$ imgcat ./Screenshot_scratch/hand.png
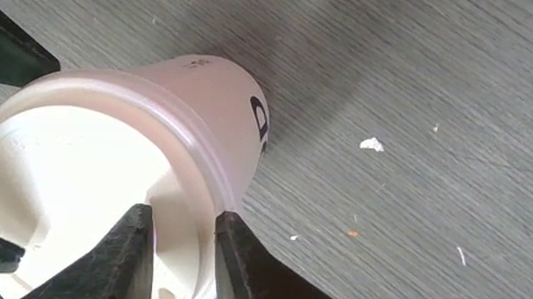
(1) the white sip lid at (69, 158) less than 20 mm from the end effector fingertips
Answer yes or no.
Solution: No.
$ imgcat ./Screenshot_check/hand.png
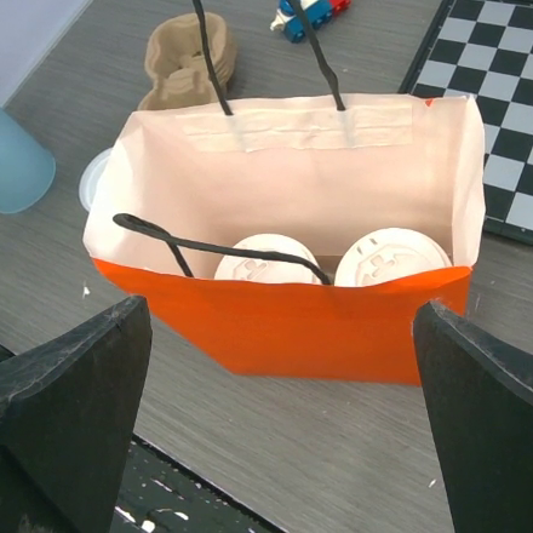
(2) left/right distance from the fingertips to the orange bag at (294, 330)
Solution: Right 5 mm.
